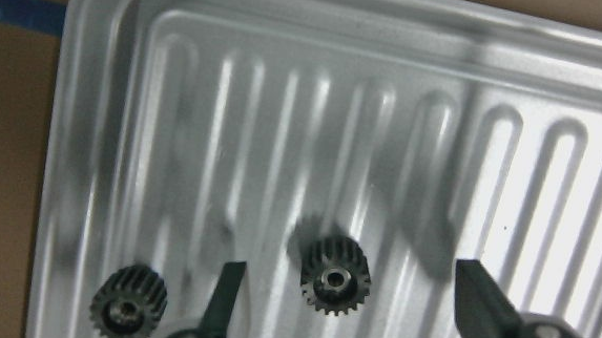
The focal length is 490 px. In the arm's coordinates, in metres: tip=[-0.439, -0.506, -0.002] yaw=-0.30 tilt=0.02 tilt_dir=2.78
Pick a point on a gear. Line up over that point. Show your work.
Gear: pixel (334, 273)
Going straight down, the gripper lands at: (350, 283)
Offset right in the image: about -0.005 m
Offset up in the image: about 0.008 m
Image right, in the arm's axes = (cos(yaw), sin(yaw)) = (cos(-0.30), sin(-0.30)) = (0.955, -0.296)
Image up, in the arm's axes = (-sin(yaw), cos(yaw)) = (0.296, 0.955)
Move = offset right * image right + offset up * image up = -0.005 * (0.955, -0.296) + 0.008 * (0.296, 0.955) = (-0.002, 0.009) m
New position = tip + move = (-0.439, -0.506) + (-0.002, 0.009) = (-0.441, -0.497) m
Distance to move = sqrt((-0.002)^2 + 0.009^2) = 0.009 m
Lined up before moving (within 0.02 m)? 0.009 < 0.02, so yes
